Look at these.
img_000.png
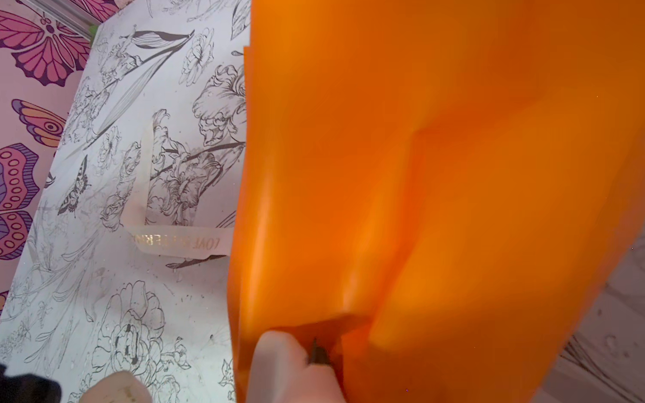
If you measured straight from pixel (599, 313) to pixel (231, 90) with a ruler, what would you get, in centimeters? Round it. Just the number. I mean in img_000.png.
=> 27
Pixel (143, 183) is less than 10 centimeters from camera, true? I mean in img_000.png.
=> nope
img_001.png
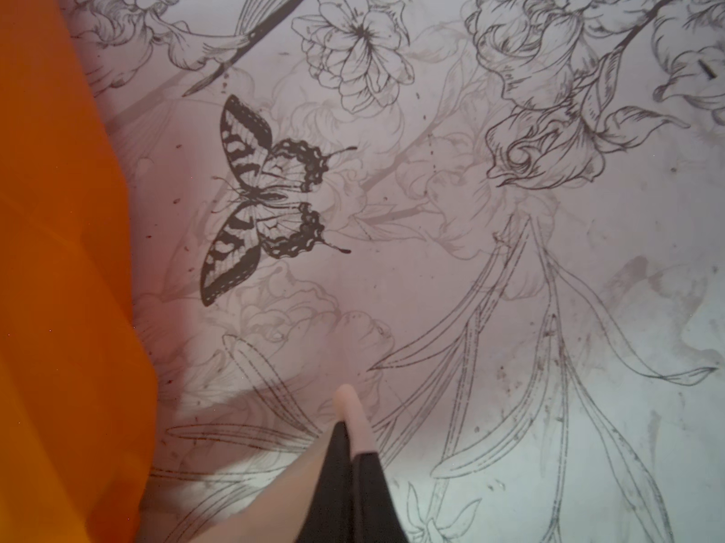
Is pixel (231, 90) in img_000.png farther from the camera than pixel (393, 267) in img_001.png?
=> yep
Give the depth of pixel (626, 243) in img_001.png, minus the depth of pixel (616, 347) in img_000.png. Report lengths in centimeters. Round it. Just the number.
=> 3
